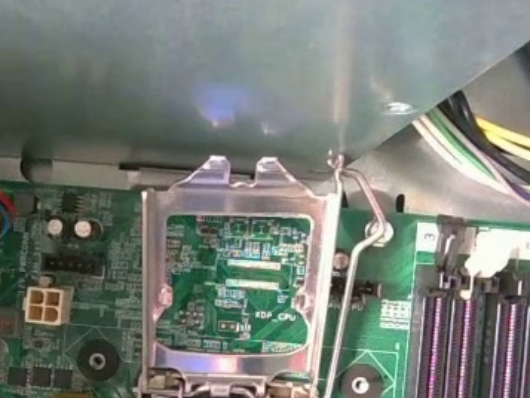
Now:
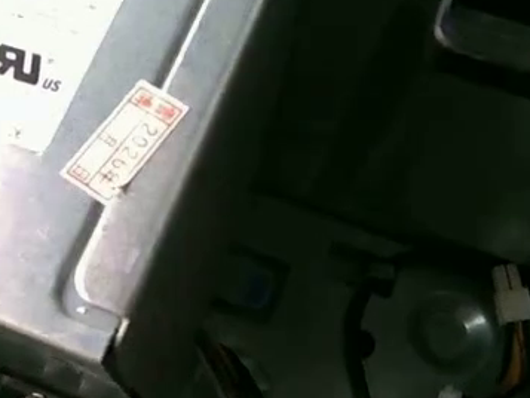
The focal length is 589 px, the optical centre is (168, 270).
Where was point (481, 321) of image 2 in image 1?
out of view
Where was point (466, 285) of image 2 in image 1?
out of view
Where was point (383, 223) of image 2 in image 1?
out of view
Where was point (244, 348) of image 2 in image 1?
hidden
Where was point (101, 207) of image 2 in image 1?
out of view
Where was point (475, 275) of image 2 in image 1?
out of view
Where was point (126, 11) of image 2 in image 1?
out of view
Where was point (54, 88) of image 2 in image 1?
out of view
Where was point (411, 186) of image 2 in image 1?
out of view
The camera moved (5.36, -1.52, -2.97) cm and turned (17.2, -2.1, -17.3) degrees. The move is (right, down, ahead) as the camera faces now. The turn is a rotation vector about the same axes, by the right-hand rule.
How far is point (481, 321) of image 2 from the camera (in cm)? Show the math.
In image 1: out of view, so can't triangulate
Estimated depth ~ 20.8 cm
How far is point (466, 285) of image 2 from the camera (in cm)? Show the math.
In image 1: out of view, so can't triangulate
Estimated depth ~ 21.1 cm
